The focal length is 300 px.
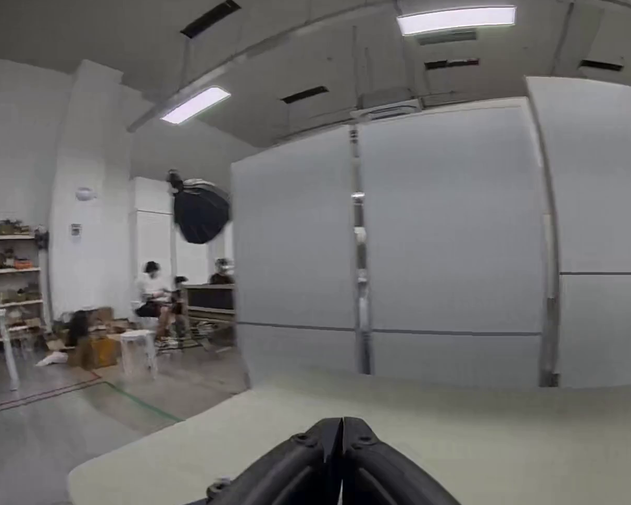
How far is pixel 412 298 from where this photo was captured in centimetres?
151.0

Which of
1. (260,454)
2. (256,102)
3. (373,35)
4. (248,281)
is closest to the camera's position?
(260,454)

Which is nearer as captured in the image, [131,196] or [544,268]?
[544,268]

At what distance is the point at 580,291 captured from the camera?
41.12 inches

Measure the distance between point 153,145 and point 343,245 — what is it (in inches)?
243.66

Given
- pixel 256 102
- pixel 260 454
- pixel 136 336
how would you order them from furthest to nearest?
pixel 256 102, pixel 136 336, pixel 260 454

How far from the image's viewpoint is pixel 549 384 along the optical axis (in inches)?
42.83

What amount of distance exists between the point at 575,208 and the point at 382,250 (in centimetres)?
107.5

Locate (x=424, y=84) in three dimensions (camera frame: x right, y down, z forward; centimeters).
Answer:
(238.3, -397.5, 588.2)

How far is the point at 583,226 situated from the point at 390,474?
1646 millimetres

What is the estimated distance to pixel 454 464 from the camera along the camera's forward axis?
516 mm

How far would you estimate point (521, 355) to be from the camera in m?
1.188

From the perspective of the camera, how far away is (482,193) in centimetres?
134.9

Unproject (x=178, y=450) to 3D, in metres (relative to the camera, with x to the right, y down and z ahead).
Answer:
(-0.396, 0.530, 0.640)

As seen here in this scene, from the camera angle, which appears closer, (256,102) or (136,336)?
(136,336)

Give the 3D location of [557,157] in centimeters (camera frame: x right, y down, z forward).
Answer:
(121.1, -54.0, 113.1)

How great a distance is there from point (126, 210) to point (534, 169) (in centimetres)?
639.1

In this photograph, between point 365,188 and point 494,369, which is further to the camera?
point 365,188

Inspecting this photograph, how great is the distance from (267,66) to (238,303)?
5732 millimetres

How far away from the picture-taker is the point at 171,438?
69.3cm

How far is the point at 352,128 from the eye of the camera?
1729 millimetres

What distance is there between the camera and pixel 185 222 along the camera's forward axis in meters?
3.378

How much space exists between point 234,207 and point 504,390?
6.617 ft
